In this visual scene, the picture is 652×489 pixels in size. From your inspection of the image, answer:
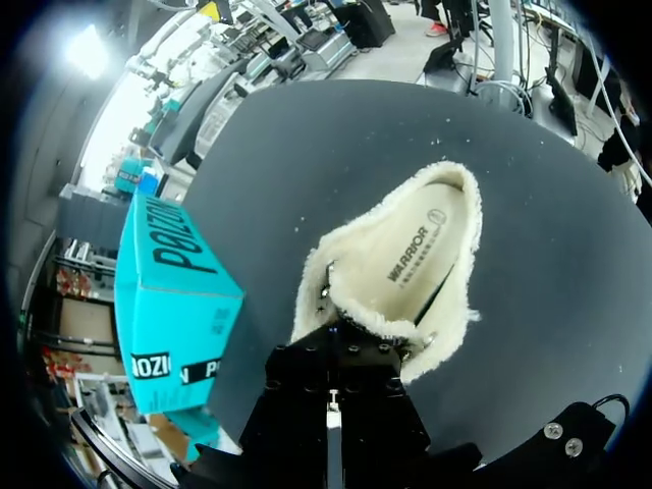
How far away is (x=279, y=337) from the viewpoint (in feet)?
0.798

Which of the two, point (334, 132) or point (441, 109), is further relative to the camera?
point (334, 132)

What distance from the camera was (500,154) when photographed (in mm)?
160

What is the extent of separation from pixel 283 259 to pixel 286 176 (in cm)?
12.0

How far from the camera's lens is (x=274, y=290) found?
25.9 centimetres

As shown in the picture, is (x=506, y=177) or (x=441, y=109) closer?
(x=506, y=177)

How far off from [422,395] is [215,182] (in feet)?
1.664

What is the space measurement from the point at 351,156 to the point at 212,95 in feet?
3.553

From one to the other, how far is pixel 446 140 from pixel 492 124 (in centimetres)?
6.9

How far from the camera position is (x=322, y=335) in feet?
0.324

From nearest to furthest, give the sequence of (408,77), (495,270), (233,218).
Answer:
1. (495,270)
2. (233,218)
3. (408,77)

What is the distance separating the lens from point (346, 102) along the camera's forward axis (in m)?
0.271

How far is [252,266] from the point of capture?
28.7 centimetres

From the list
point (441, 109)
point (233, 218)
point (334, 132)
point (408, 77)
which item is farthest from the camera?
point (408, 77)

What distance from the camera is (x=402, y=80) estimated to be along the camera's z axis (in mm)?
1089

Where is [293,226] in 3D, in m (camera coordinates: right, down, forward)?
(-0.052, -0.032, 0.264)

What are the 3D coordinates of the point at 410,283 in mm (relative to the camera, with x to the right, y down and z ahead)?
(59, 25, 164)

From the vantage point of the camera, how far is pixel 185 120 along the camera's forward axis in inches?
34.53

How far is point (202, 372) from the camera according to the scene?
0.262m

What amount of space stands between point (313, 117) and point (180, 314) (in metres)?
0.339

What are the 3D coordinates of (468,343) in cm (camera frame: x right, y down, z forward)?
(11.7, 8.1, 15.1)

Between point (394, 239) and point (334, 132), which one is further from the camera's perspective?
point (334, 132)

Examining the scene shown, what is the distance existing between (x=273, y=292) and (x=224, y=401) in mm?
246
